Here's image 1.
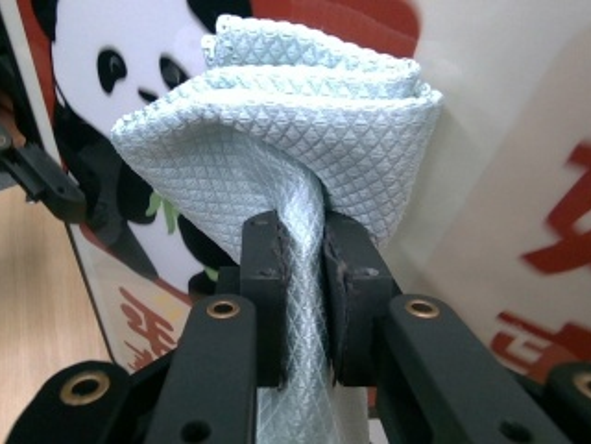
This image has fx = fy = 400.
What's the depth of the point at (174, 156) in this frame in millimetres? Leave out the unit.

91

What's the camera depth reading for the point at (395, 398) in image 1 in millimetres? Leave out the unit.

70

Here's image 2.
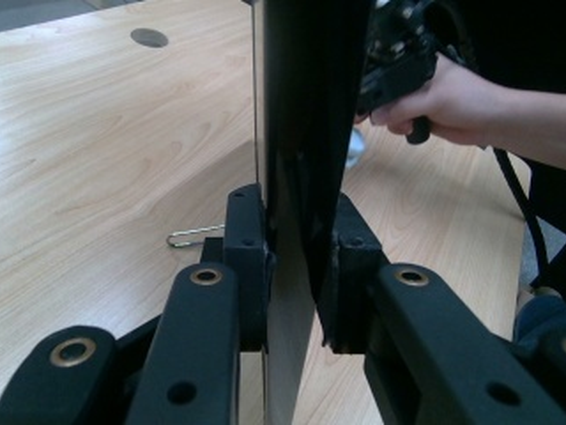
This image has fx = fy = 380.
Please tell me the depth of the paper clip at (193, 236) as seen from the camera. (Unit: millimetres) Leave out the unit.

305

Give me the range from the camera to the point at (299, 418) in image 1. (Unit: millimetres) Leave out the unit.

78

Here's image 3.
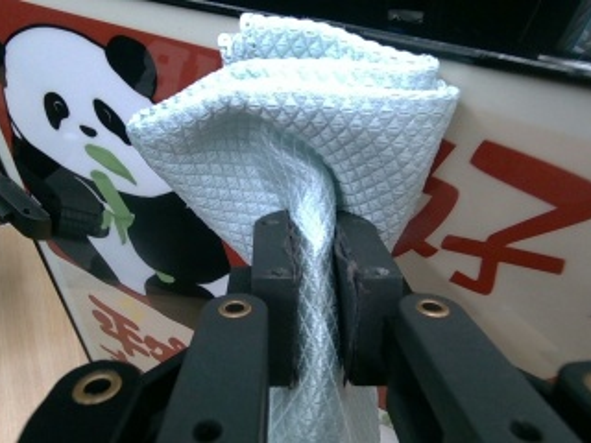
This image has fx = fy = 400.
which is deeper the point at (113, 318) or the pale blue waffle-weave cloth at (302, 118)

point at (113, 318)

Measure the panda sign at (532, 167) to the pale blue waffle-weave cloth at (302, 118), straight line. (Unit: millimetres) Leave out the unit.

49

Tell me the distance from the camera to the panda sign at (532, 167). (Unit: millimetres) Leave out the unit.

85

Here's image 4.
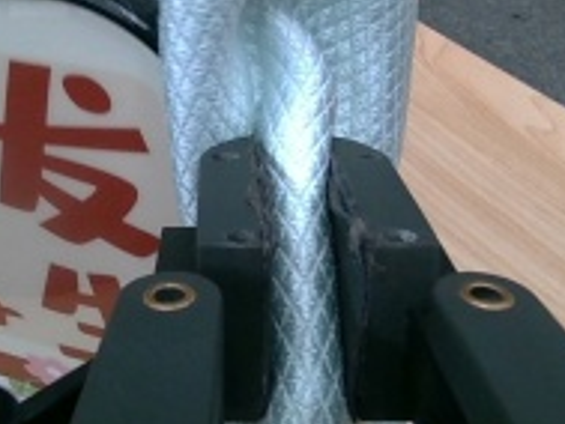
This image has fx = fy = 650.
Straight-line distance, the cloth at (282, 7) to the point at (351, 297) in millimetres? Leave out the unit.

45

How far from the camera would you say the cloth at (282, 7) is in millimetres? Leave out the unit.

97

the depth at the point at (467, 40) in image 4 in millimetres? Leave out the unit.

1237

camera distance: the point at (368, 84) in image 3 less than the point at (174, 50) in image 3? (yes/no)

Yes

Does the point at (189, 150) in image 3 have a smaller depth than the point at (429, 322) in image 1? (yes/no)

No

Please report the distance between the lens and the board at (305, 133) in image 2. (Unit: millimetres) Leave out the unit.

67

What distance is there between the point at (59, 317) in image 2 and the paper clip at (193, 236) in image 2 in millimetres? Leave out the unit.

113

